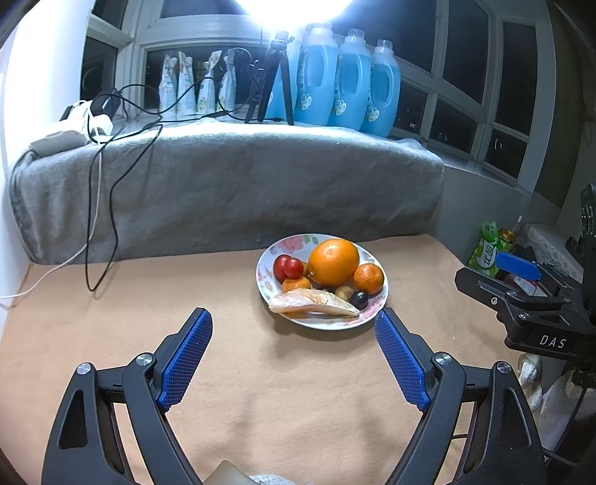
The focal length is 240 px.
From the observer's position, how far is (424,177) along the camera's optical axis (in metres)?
0.40

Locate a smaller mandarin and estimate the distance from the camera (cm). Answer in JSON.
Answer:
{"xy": [295, 285], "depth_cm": 28.6}

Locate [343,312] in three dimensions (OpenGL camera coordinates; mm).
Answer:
(54, -82, -266)

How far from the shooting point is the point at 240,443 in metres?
0.15

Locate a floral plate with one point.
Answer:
[375,260]

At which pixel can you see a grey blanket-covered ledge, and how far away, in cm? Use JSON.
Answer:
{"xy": [229, 175], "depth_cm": 30.4}

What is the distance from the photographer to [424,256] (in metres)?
0.42

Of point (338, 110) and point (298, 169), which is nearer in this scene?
point (298, 169)

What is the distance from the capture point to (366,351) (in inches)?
9.76

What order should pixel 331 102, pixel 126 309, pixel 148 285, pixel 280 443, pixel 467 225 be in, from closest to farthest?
pixel 280 443
pixel 126 309
pixel 148 285
pixel 331 102
pixel 467 225

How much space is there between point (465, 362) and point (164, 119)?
0.94m

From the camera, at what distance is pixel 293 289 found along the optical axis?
0.28 metres

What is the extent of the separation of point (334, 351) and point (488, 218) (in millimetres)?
716

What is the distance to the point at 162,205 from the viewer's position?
11.50 inches

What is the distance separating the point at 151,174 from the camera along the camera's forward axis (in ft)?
0.86

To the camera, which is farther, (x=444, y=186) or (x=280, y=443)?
(x=444, y=186)

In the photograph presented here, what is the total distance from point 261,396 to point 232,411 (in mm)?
34

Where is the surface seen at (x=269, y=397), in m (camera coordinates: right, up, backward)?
(-0.027, -0.151, -0.194)

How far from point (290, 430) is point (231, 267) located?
0.797ft

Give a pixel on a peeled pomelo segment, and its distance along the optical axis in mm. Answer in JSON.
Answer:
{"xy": [312, 303], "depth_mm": 249}

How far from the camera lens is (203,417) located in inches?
6.40
